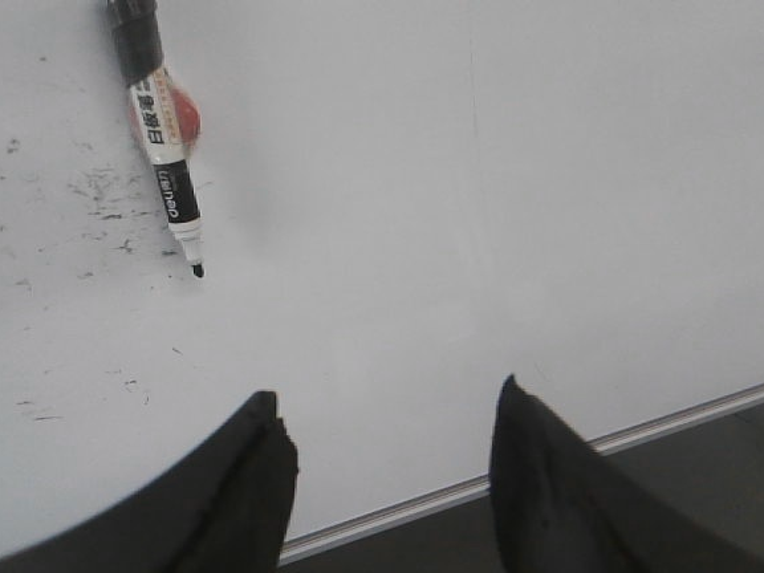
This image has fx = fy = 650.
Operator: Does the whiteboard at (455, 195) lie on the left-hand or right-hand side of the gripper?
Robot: Right
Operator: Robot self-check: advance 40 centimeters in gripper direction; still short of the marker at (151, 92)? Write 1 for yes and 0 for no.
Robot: 0
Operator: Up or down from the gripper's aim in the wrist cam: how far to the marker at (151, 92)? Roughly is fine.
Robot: Up: 5 centimeters
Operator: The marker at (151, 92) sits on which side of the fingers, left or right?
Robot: Left
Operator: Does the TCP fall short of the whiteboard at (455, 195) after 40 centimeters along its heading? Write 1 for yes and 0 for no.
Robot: 0
